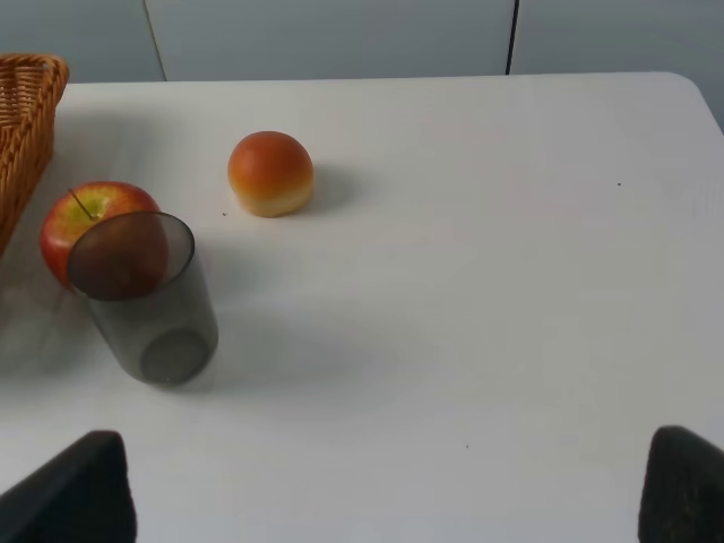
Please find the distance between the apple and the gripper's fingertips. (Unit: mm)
383 millimetres
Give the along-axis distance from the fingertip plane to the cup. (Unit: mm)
230 millimetres
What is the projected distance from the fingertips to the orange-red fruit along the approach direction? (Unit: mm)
403 millimetres
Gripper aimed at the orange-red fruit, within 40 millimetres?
no
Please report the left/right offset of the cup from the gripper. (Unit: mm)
left: 113 millimetres
